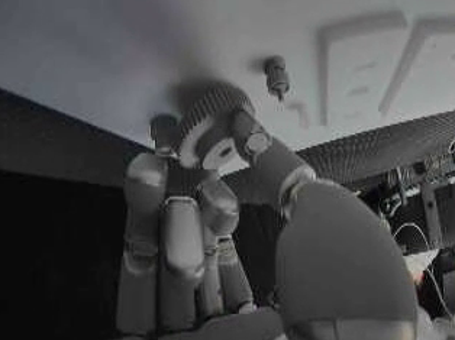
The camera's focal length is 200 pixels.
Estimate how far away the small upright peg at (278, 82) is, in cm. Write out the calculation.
Actual size ≈ 2.2 cm
Edges: (272, 57), (282, 99)
Size in the image = √((282 - 272)² + (99 - 57)²) = 43 px
Depth = focal length × actual size / size in the image = 200 × 2.2 / 43 = 10.2 cm
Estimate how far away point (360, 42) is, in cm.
9.1
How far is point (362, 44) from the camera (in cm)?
9.2
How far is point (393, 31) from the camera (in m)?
0.081
